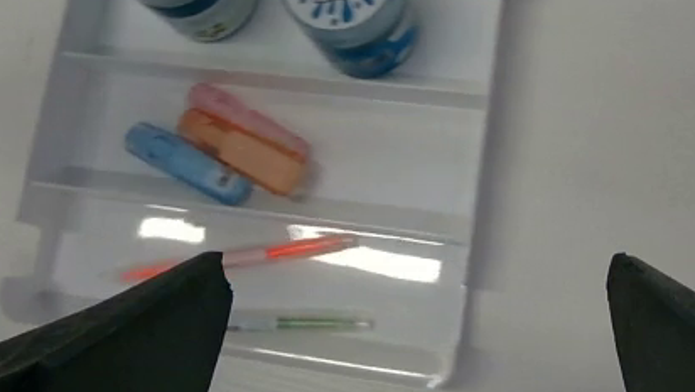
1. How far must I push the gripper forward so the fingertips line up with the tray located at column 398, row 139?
about 19.4 cm
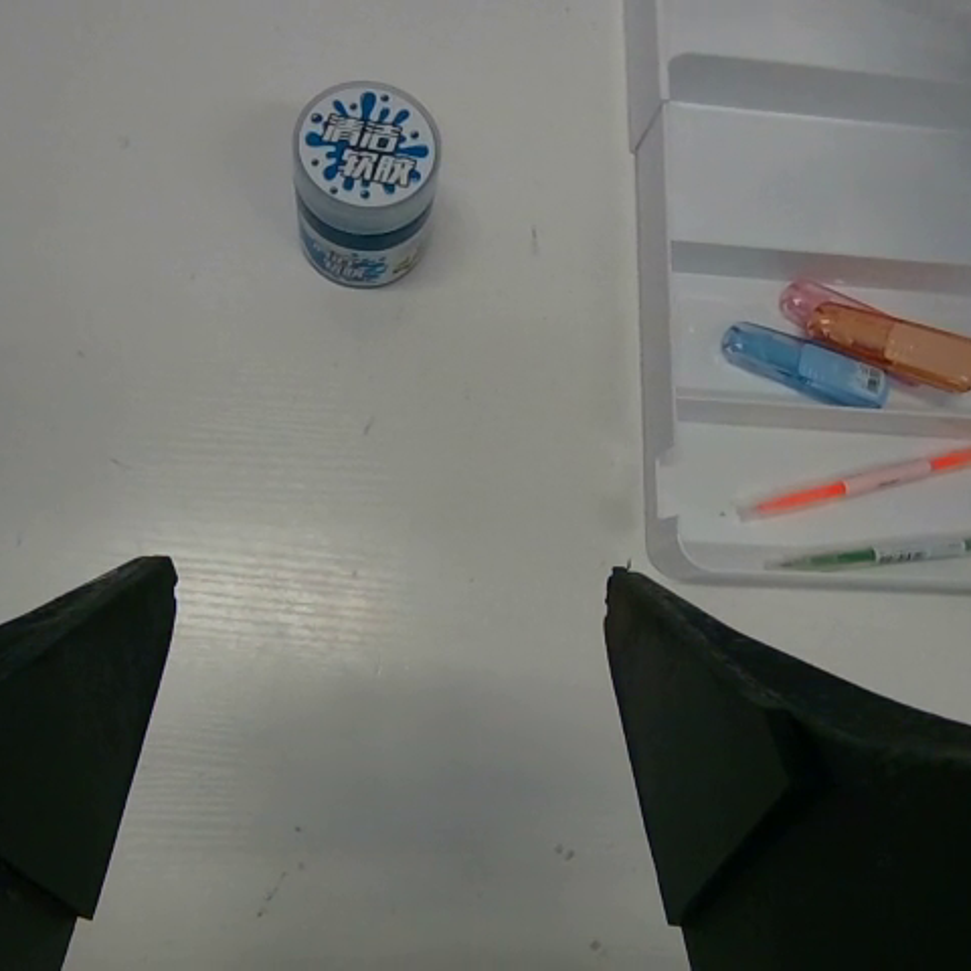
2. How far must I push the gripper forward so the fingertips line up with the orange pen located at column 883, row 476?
about 17.6 cm
